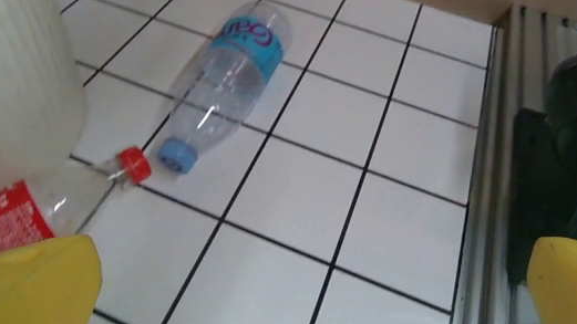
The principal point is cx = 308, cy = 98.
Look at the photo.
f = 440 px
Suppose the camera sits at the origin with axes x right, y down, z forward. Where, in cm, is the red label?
-20.4, 8.4, 29.2
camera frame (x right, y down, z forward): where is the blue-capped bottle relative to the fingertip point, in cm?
-8.2, -4.6, 30.8
